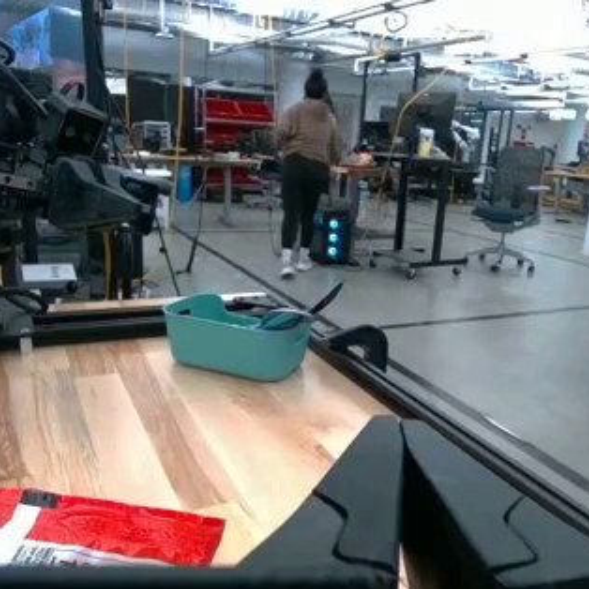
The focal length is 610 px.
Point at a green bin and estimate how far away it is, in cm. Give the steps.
Pixel: (220, 342)
Edge pixels: (166, 323), (306, 350)
Size in the image = sqrt((306 - 166)**2 + (350 - 323)**2) = 143 px
True size ~ 15.4 cm
Distance from the camera = focal length * true size / size in the image = 610 * 15.4 / 143 = 65.7 cm
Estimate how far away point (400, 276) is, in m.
5.255
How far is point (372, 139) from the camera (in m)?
5.655
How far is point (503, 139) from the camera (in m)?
5.773
